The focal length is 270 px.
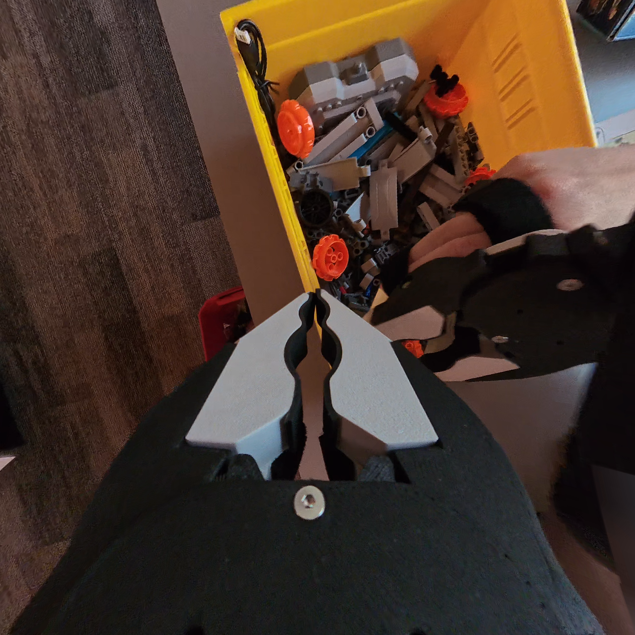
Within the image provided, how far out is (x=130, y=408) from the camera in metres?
0.999

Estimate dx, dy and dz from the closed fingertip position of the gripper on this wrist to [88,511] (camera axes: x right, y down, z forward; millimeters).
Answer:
(-45, 53, -100)

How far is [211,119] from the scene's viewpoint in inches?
10.29

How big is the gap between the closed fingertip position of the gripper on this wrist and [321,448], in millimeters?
212

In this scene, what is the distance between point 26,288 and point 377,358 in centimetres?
137.4

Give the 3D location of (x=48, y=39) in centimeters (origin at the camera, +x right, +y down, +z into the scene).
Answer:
(-90.3, -93.1, 89.3)

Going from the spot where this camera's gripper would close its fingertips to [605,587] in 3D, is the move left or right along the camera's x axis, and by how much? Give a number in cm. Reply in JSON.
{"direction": "right", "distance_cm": 29.0}

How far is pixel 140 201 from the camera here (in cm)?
94.3

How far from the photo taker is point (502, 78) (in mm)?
215

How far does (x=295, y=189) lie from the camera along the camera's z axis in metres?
0.234

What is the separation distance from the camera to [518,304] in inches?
4.44

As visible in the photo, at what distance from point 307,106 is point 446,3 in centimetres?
12.4

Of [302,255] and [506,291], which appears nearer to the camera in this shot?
[506,291]

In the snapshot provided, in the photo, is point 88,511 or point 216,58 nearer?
point 88,511

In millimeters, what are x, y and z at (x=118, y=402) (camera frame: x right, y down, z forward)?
(-744, 320, 997)

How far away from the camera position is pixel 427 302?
13.4cm

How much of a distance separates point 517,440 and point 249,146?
427 millimetres

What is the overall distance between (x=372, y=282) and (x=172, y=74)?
1.166 meters

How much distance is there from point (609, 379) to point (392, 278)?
10.7cm

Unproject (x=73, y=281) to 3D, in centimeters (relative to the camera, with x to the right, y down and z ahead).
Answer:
(-87.6, -12.8, 95.8)

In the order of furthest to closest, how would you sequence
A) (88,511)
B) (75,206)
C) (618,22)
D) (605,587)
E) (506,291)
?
1. (75,206)
2. (605,587)
3. (618,22)
4. (506,291)
5. (88,511)

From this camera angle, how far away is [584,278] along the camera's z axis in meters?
0.095

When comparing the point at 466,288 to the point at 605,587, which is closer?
the point at 466,288

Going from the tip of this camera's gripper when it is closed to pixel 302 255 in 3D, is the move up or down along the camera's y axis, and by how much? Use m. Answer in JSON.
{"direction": "up", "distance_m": 0.028}

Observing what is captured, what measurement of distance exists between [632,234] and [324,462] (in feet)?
0.972

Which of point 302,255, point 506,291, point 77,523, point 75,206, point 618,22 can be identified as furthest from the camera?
point 77,523

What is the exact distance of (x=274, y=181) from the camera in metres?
0.172
